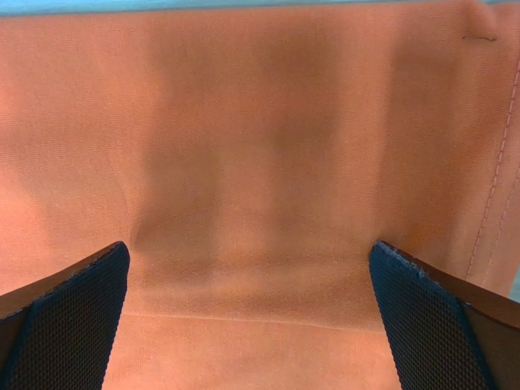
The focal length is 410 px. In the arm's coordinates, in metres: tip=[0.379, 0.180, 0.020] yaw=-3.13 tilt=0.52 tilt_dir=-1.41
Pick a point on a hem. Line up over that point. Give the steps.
Hem: at (518, 127)
Going straight down, the gripper lands at: (253, 241)
Offset right in the picture ~ 0.086 m
Offset up in the picture ~ 0.044 m
Picture right, in the arm's axes = (cos(yaw), sin(yaw)) = (cos(-3.13), sin(-3.13)) = (-1.000, -0.012)
Picture up, in the arm's axes = (-sin(yaw), cos(yaw)) = (0.012, -1.000)
Move = offset right * picture right + offset up * picture up = 0.086 * (-1.000, -0.012) + 0.044 * (0.012, -1.000) = (-0.085, -0.045) m
Goal = tip + move = (0.379, 0.180) + (-0.085, -0.045) = (0.294, 0.135) m
Length of the move = sqrt((-0.085)**2 + (-0.045)**2) = 0.096 m
Lined up to begin with (within 0.02 m)? 0.096 >= 0.02, so no
